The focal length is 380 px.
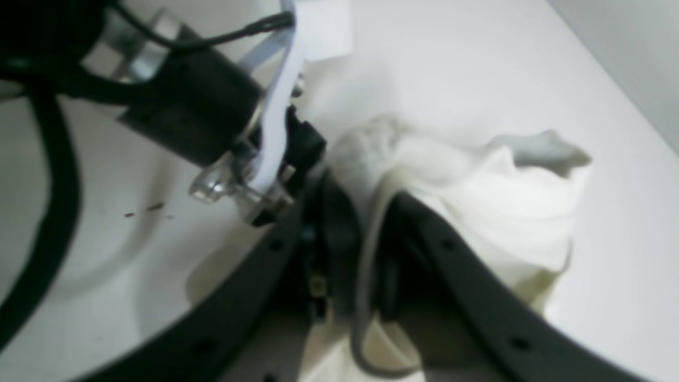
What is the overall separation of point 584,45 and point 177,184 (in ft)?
1.771

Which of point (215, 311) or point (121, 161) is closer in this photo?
point (215, 311)

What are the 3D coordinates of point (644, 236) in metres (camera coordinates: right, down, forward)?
(0.331, 0.049, 0.387)

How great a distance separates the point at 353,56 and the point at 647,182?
14.74 inches

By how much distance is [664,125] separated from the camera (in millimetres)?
470

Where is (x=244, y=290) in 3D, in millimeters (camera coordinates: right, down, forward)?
(-17, 19, 71)

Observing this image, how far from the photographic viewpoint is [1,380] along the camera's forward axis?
0.691 ft

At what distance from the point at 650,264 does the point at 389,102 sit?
322 mm

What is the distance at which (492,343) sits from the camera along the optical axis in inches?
2.16

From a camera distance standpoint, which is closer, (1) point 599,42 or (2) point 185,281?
(2) point 185,281

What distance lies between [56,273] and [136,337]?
2.46 inches

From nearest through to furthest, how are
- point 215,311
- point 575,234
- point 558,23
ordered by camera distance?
point 215,311, point 575,234, point 558,23

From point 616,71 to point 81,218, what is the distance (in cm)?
61.2

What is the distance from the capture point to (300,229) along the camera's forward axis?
0.091m

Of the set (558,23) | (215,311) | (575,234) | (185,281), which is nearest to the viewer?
(215,311)

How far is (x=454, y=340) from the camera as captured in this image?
0.067m

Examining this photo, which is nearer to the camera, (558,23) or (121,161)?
(121,161)

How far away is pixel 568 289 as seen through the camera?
331mm

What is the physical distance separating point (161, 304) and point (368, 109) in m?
0.232

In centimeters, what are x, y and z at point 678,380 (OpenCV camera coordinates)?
(31.7, 17.8, 32.3)

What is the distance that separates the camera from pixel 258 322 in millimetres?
64

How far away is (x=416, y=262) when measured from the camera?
0.281 ft

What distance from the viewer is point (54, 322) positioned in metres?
0.228
